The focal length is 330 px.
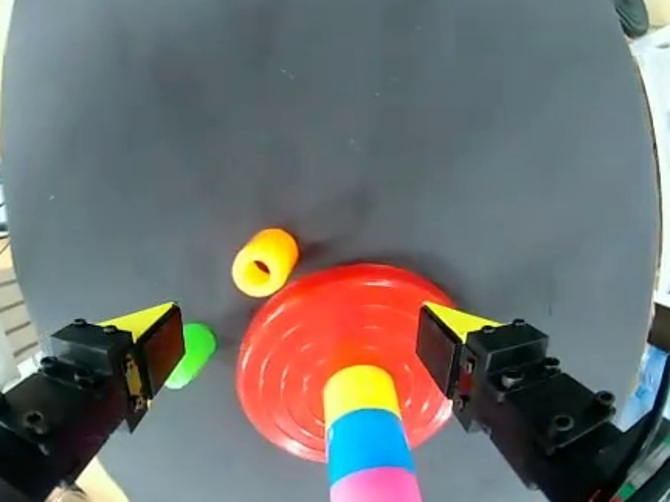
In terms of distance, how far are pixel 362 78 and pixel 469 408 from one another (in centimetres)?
19.6

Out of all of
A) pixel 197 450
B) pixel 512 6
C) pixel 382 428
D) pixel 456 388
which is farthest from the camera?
pixel 197 450

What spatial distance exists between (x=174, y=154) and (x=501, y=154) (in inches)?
9.06

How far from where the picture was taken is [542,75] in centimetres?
19.0

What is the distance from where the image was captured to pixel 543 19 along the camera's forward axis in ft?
0.59

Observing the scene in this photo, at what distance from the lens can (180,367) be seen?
0.18 meters

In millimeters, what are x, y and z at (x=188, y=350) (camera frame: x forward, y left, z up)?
(193, 93, -69)

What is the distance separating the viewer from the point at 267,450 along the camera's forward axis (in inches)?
9.76

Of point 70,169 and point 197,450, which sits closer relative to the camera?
point 70,169

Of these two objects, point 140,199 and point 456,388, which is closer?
point 456,388

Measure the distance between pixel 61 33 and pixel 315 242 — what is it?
12.31 inches

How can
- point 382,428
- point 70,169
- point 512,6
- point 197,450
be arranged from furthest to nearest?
point 197,450 > point 70,169 > point 512,6 > point 382,428

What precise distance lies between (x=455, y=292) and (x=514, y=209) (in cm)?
7.2

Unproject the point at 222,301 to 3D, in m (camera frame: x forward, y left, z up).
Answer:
(0.220, 0.078, -0.037)

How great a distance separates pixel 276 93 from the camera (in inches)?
7.65

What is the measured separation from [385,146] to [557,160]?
0.14 meters

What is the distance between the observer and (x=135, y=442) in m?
0.25

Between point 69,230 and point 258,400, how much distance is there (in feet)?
0.68

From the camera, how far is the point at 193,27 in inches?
7.17

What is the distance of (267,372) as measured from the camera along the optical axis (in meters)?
0.20

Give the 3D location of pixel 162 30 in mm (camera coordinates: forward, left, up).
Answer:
(181, 132, 164)

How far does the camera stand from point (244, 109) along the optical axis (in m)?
0.20

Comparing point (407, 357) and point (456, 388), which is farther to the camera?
point (407, 357)
